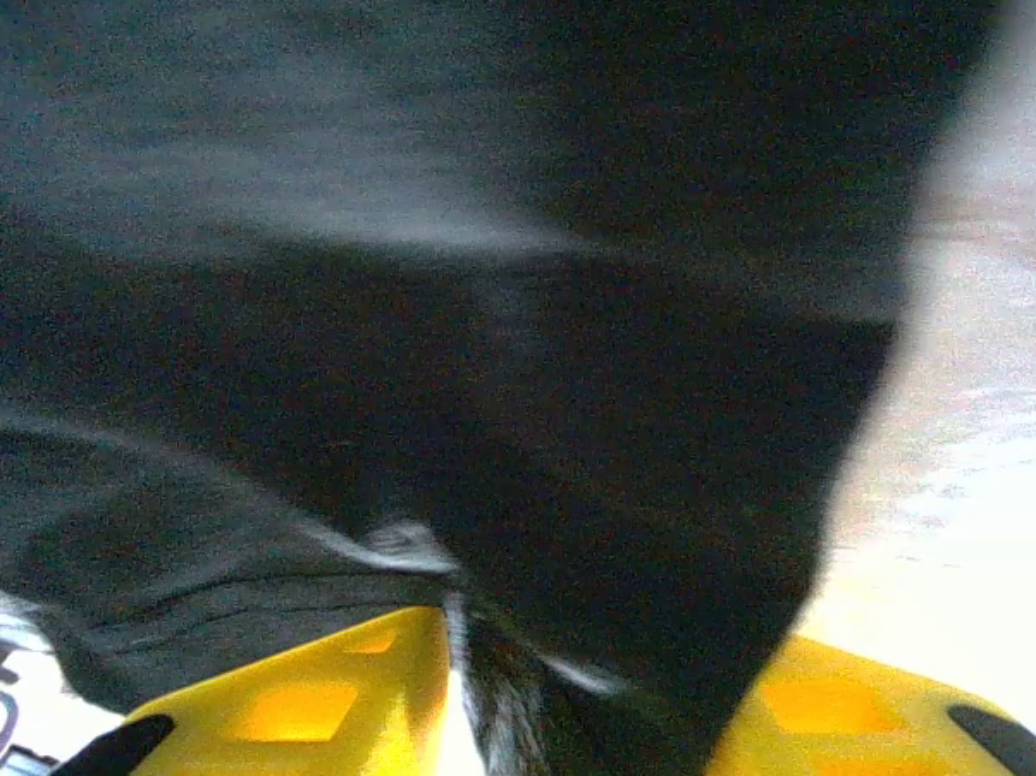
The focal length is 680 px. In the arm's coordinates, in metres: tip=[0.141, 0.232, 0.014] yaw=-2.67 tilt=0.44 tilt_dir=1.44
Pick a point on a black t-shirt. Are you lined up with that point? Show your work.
Black t-shirt: pixel (567, 487)
Spot straight below the gripper: (553, 640)
Gap right in the picture ~ 0.000 m
Gap up in the picture ~ 0.029 m
Picture right, in the arm's axes = (cos(yaw), sin(yaw)) = (cos(-2.67), sin(-2.67)) = (-0.891, -0.454)
Picture up, in the arm's axes = (-sin(yaw), cos(yaw)) = (0.454, -0.891)
Move = gap right * picture right + gap up * picture up = 0.000 * (-0.891, -0.454) + 0.029 * (0.454, -0.891) = (0.013, -0.026) m
Goal = tip + move = (0.141, 0.232) + (0.013, -0.026) = (0.154, 0.206) m
Distance to move = sqrt(0.013**2 + (-0.026)**2) = 0.029 m
Lined up (within 0.02 m)? 0.029 >= 0.02, so no
